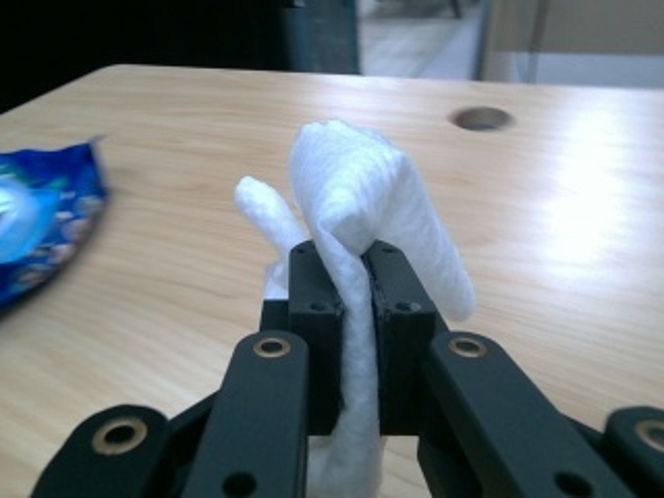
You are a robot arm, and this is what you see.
which of the spot at pixel (272, 370) and the soft white wipe at (366, 196) does the camera see from farther away the soft white wipe at (366, 196)
which of the spot at pixel (167, 175) and the spot at pixel (63, 50) does the camera see from farther away the spot at pixel (63, 50)
which of the spot at pixel (79, 189) and the spot at pixel (395, 187) does the camera see from farther away the spot at pixel (79, 189)
which of the spot at pixel (579, 102) and the spot at pixel (418, 322) does the camera see from farther away the spot at pixel (579, 102)
